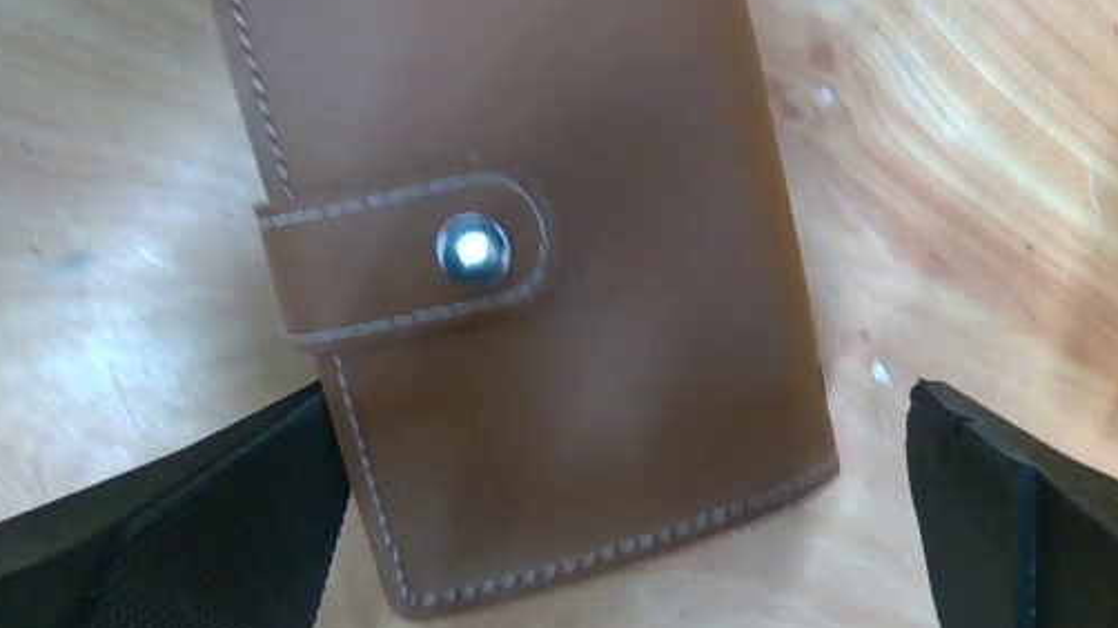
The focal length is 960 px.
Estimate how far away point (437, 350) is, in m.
0.13
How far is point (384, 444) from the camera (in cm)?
13.3
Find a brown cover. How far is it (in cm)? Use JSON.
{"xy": [479, 7], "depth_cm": 12.7}
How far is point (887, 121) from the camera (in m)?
0.17
